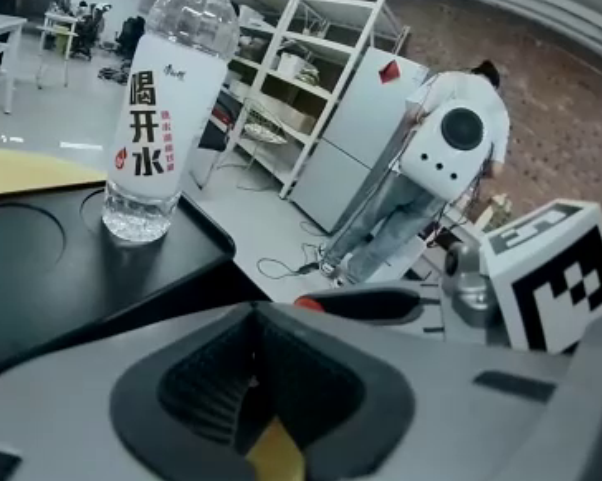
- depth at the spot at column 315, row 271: 68 inches
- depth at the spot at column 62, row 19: 74 inches
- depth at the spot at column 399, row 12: 72 inches
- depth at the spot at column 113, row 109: 77 inches
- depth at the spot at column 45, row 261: 5 inches
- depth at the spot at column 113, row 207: 6 inches
